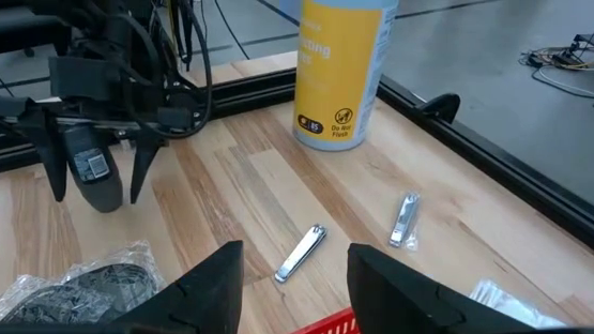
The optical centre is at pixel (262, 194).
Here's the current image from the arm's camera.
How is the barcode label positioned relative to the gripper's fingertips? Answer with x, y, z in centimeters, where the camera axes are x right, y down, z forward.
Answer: (-16.8, -4.9, 22.0)
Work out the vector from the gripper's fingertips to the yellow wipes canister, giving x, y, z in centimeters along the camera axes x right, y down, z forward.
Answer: (7.7, -19.9, 26.1)
